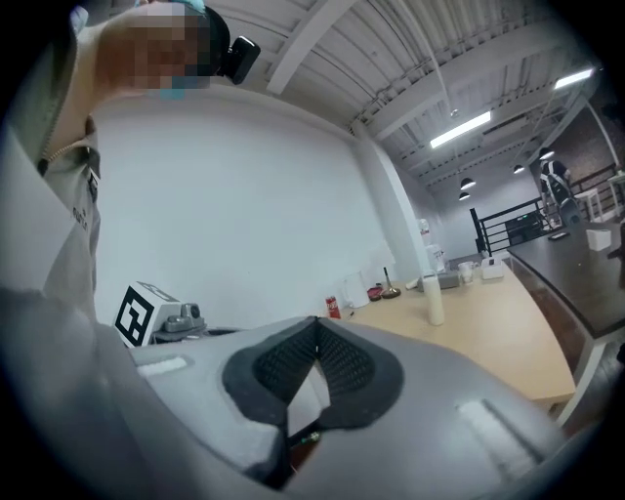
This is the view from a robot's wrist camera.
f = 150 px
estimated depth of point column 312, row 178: 1126 mm
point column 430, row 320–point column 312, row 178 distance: 1169 mm
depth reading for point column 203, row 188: 630 mm
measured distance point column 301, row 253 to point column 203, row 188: 656 mm
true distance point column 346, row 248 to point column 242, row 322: 856 mm
